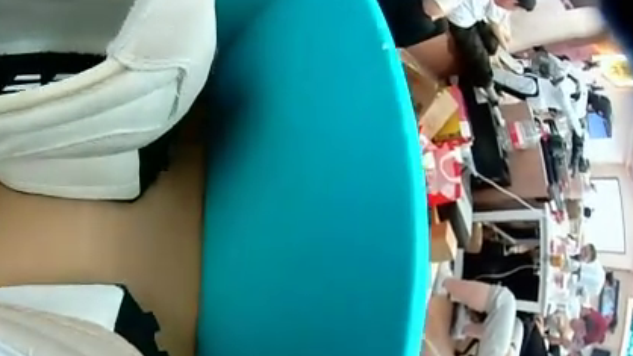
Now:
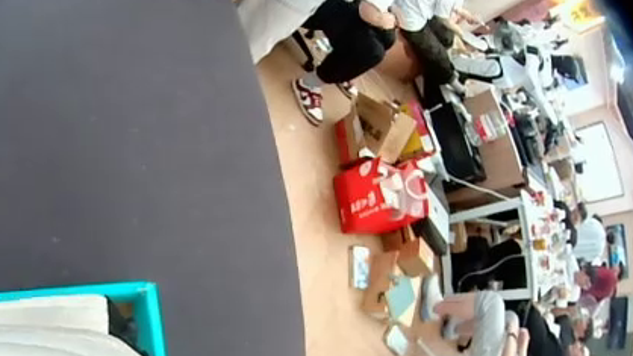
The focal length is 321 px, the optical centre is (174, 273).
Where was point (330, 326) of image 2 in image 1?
hidden
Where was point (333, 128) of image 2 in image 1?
hidden
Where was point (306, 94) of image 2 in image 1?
hidden
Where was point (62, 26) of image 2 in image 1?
out of view
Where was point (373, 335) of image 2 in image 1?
hidden
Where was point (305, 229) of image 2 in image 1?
hidden
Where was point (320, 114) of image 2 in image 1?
hidden
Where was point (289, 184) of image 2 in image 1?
hidden
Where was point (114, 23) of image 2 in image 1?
out of view
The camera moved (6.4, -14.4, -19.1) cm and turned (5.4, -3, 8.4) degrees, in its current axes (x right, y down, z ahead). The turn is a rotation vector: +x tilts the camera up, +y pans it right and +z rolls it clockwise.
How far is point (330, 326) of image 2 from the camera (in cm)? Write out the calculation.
Same point in image 1: hidden, so can't triangulate
Depth ≈ 131.5 cm
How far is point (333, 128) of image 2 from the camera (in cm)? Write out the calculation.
Same point in image 1: hidden, so can't triangulate
Depth ≈ 142.1 cm
